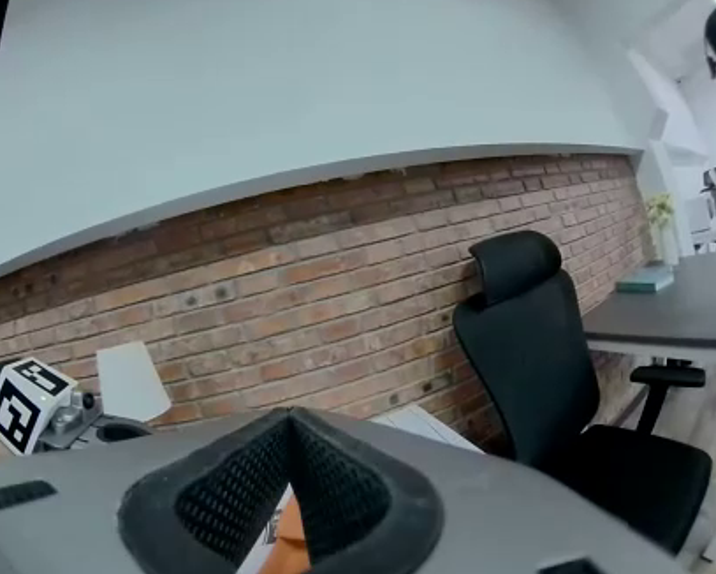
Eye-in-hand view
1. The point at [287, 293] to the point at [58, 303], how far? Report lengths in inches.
~28.4in
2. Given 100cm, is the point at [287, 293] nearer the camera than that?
yes
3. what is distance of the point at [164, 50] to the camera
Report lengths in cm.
~48.7cm
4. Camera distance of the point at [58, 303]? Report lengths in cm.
~47.8cm
